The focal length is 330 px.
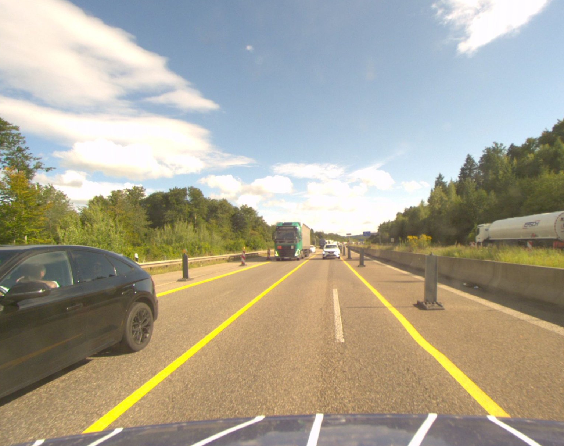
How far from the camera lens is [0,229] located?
48.3 metres

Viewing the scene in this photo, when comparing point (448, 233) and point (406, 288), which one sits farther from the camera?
point (448, 233)

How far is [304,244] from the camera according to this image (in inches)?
1403

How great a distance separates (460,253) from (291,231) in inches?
819

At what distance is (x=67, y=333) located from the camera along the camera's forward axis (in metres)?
3.81

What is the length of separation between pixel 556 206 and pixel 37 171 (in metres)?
83.9

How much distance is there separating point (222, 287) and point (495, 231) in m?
29.9

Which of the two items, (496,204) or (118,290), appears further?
(496,204)

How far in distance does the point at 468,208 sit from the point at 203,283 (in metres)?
68.1

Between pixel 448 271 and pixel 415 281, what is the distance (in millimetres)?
1772

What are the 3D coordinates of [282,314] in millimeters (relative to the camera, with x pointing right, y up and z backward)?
(70, -2201, -7925)

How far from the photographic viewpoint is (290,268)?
2252cm

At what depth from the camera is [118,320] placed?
4.70 metres

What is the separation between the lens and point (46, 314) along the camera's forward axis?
356 cm

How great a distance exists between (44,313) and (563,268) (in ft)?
31.0

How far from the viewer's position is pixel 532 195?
130ft

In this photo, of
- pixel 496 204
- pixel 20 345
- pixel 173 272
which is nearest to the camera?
pixel 20 345

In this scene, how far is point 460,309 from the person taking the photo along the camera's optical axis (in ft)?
24.1

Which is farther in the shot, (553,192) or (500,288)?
(553,192)

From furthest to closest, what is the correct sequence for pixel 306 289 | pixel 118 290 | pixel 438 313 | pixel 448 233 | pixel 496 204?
pixel 448 233, pixel 496 204, pixel 306 289, pixel 438 313, pixel 118 290

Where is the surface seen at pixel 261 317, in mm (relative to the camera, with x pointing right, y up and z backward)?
(-417, -2193, -7658)

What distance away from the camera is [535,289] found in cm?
743

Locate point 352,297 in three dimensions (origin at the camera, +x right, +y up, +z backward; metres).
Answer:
(2.22, -2.27, -9.89)
